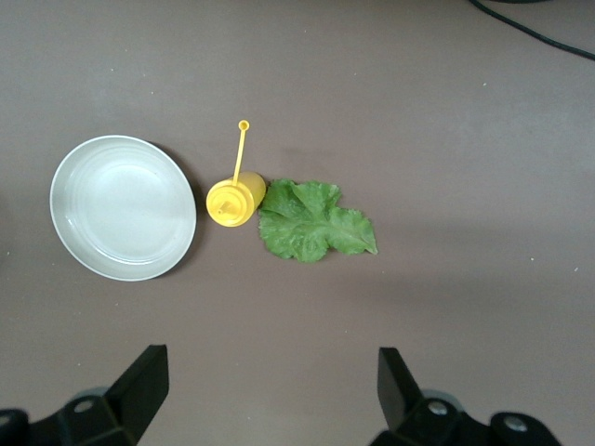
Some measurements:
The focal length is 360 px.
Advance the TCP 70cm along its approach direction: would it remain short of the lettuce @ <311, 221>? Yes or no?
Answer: No.
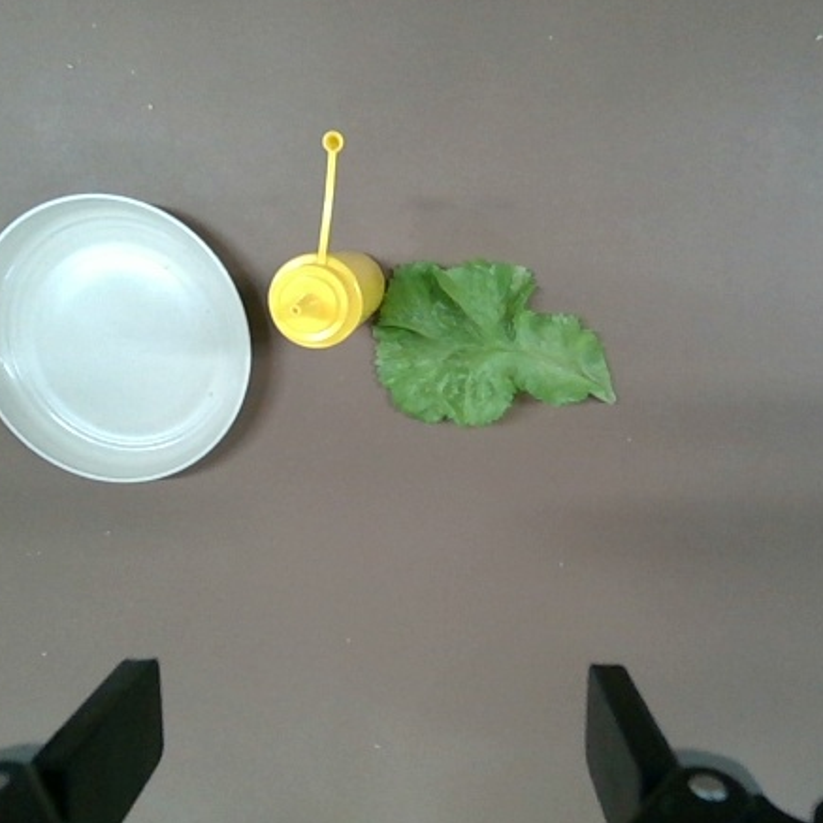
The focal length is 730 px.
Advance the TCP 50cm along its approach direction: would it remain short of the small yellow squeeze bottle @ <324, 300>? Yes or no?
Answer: No.
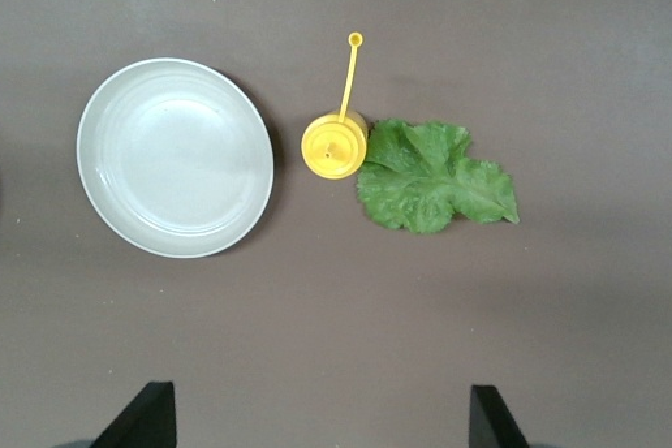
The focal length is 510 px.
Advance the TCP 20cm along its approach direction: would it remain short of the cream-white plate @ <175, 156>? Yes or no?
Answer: Yes.
